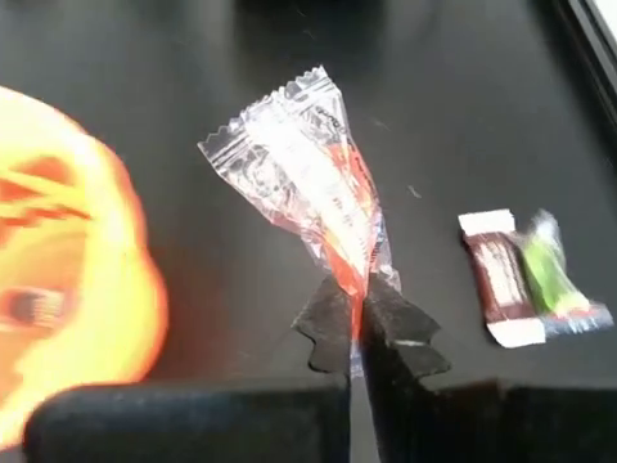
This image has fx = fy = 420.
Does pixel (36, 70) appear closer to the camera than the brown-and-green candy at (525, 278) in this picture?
No.
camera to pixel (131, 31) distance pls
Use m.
0.320
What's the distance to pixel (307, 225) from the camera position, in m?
0.101
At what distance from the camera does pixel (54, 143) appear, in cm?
17.6
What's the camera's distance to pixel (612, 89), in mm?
288
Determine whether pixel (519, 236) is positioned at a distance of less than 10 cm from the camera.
No.
